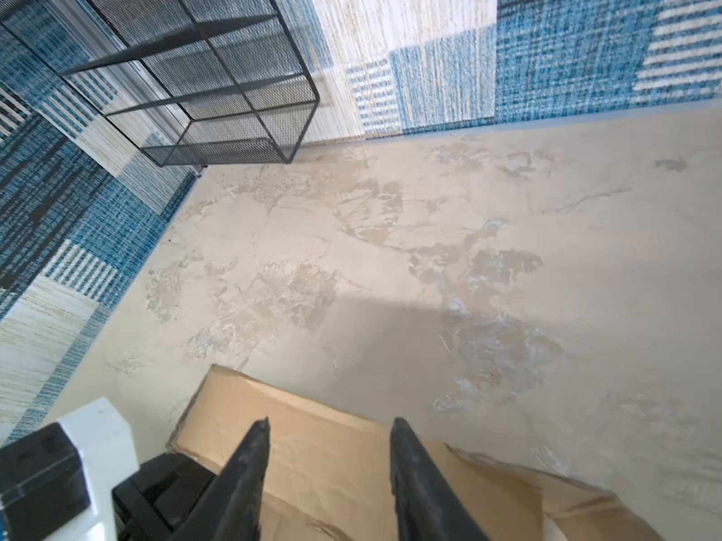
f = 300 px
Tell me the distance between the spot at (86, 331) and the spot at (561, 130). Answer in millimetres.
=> My estimate is 827 millimetres.
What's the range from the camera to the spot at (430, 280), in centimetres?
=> The depth is 34.5 centimetres.
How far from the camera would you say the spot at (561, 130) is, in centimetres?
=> Estimated at 38.8 centimetres.
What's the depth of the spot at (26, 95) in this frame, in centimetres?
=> I'd say 43.3 centimetres.
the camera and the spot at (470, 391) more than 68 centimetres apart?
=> No
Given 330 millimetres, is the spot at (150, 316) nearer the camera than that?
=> No
